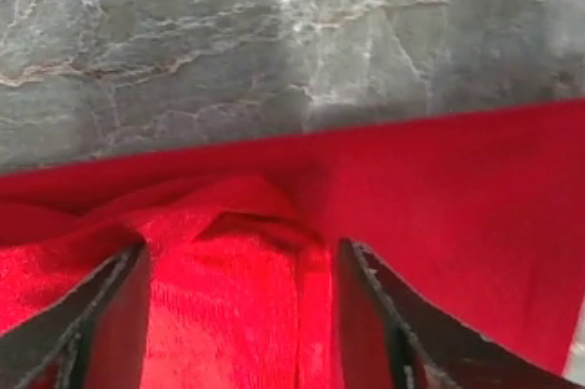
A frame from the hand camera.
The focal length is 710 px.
**Question:** Find the distance between the red cloth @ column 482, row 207 and the camera.
**Answer:** 17.2cm

**Question:** Tell me the sideways offset of the red cloth relative to the end effector.
**Answer:** 5.8cm to the right

